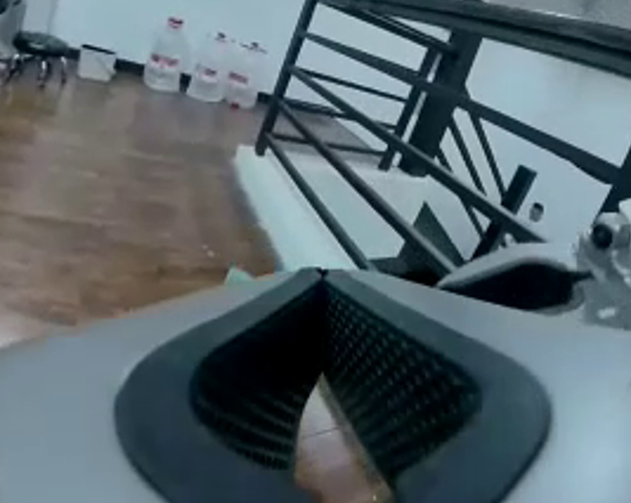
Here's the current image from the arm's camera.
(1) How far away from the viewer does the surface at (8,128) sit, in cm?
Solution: About 119.1 cm
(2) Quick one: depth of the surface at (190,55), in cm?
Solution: About 234.8 cm
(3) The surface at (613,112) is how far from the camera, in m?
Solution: About 3.494 m
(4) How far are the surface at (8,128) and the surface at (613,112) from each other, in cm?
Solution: About 565.8 cm
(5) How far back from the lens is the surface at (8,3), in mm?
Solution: About 1139 mm
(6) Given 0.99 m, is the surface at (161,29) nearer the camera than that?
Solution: No
